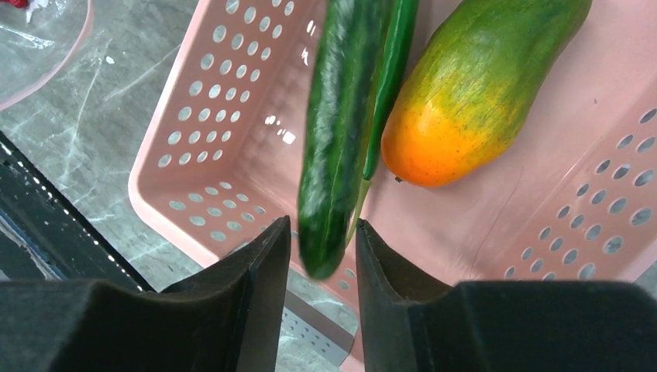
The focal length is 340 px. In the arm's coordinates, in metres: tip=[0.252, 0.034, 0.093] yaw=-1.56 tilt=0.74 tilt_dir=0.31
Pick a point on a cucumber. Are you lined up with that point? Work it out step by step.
Cucumber: at (352, 42)
Spot straight below the gripper: (321, 226)
Error right in the picture ≈ 0.016 m
Error up in the picture ≈ 0.074 m
Picture right, in the arm's axes = (cos(yaw), sin(yaw)) = (cos(-1.56), sin(-1.56)) = (0.011, -1.000)
Picture up, in the arm's axes = (-sin(yaw), cos(yaw)) = (1.000, 0.011)
Move = error right * picture right + error up * picture up = 0.016 * (0.011, -1.000) + 0.074 * (1.000, 0.011) = (0.074, -0.015) m
Target = tip + move = (0.252, 0.034) + (0.074, -0.015) = (0.326, 0.019) m
Distance to move = sqrt(0.074^2 + (-0.015)^2) = 0.076 m
Lined up (within 0.02 m)? 0.076 >= 0.02, so no
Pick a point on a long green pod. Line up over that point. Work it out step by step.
Long green pod: at (402, 22)
Spot straight below the gripper: (321, 226)
Error right in the picture ≈ 0.027 m
Error up in the picture ≈ 0.101 m
Picture right, in the arm's axes = (cos(yaw), sin(yaw)) = (cos(-1.56), sin(-1.56)) = (0.011, -1.000)
Picture up, in the arm's axes = (-sin(yaw), cos(yaw)) = (1.000, 0.011)
Move = error right * picture right + error up * picture up = 0.027 * (0.011, -1.000) + 0.101 * (1.000, 0.011) = (0.101, -0.026) m
Target = tip + move = (0.252, 0.034) + (0.101, -0.026) = (0.353, 0.008) m
Distance to move = sqrt(0.101^2 + (-0.026)^2) = 0.104 m
Lined up to begin with (within 0.02 m)? 0.104 >= 0.02, so no
